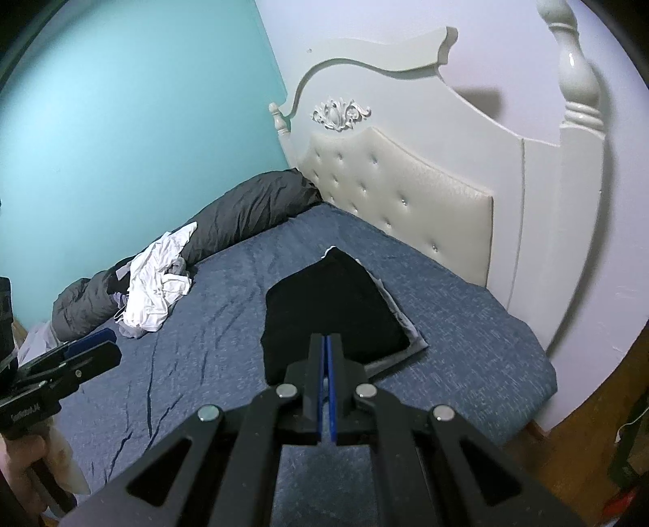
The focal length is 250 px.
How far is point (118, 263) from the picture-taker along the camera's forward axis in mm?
1001

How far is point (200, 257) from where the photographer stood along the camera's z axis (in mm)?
1062

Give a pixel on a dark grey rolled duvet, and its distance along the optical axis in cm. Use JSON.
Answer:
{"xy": [243, 215], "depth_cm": 105.7}

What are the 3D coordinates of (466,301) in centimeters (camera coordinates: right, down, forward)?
(29.0, 4.7, 44.6)

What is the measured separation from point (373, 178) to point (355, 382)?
667 mm

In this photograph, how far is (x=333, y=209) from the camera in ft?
3.328

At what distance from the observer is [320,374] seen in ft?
0.296

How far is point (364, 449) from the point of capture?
1.009 feet

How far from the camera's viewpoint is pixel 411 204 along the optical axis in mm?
562

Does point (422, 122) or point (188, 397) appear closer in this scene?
point (422, 122)

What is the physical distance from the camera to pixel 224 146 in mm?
1195

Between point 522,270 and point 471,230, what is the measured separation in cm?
13.0

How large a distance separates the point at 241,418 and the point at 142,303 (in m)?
1.048

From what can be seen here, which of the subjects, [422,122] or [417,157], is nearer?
[422,122]

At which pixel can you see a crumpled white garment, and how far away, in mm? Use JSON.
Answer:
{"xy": [155, 279], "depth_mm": 910}

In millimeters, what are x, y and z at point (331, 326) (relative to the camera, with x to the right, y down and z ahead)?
(12, 74, 377)

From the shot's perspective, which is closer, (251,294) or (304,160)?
(251,294)

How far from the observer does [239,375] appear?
1.740 feet

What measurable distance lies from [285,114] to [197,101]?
566 mm
